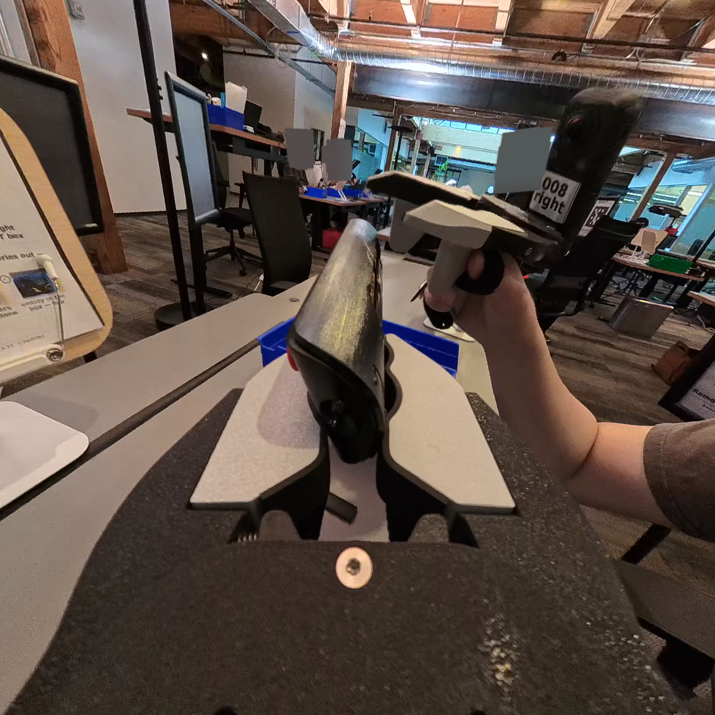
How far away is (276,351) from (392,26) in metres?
6.295

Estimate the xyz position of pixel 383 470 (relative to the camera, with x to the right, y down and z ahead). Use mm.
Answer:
(6, 27, 72)

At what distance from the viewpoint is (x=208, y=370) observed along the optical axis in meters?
0.516

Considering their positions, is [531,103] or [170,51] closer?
[170,51]

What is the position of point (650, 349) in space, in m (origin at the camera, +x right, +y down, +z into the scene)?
(3.100, -0.089, 3.175)

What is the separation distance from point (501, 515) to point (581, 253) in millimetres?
2232

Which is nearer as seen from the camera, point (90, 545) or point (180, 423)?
point (90, 545)

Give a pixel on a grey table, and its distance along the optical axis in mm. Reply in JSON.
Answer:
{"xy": [162, 371], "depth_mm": 495}

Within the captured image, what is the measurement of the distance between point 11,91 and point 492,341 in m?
0.927

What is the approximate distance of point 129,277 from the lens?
2.553m

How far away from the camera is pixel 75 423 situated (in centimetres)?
37.9

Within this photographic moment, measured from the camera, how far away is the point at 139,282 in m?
2.521

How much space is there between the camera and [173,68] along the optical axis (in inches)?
171.03

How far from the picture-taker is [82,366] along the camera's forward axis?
0.469 m

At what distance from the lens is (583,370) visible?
96.74 inches

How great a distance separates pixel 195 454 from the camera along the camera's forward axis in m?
0.072

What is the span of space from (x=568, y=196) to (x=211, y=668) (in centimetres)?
31.0

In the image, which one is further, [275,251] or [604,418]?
[604,418]
